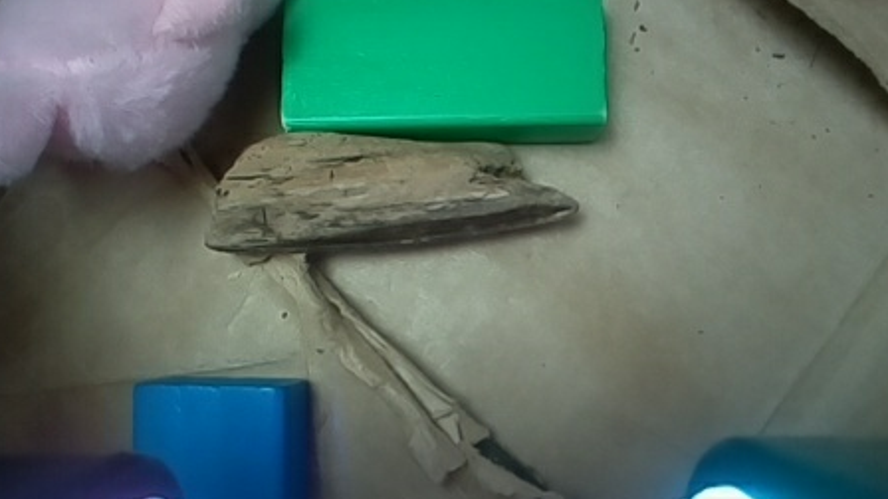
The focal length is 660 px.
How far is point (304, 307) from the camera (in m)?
0.136
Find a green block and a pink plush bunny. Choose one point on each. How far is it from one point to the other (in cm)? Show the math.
Green block: at (431, 60), depth ≈ 12.8 cm
Pink plush bunny: at (108, 42), depth ≈ 10.5 cm
Gap in the image plane ≈ 5.3 cm
Depth gap = 12.8 − 10.5 = 2.3 cm
Distance = √(gap in the image plane² + depth gap²) = √(5.3² + 2.3²) = 5.8 cm
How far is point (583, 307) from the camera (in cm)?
13.5
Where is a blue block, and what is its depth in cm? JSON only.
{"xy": [232, 438], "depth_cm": 11.9}
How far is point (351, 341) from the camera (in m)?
0.132
